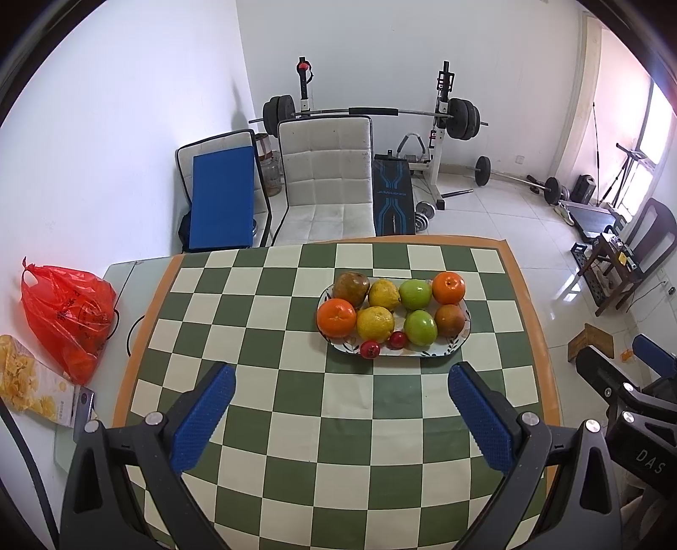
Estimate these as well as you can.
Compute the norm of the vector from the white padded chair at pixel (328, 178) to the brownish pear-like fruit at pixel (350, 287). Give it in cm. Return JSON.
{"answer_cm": 84.4}
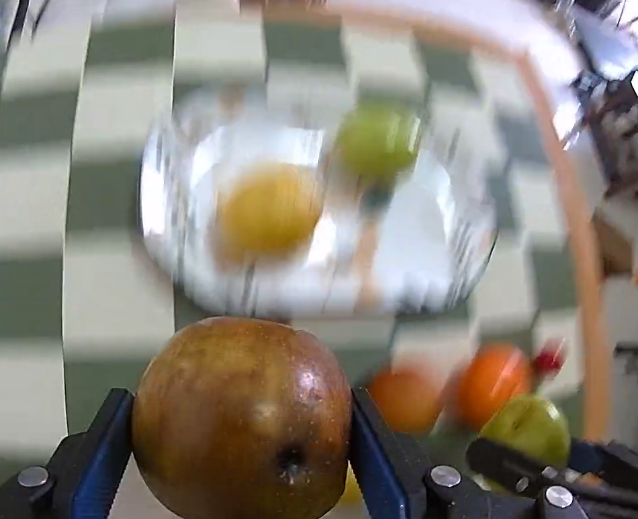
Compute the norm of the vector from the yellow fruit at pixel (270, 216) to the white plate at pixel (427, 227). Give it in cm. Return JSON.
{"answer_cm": 15.6}
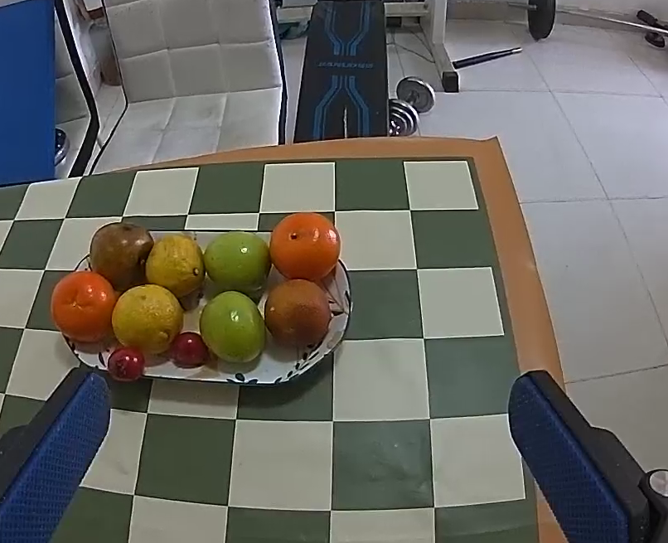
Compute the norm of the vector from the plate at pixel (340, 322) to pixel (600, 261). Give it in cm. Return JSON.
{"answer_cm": 124.8}
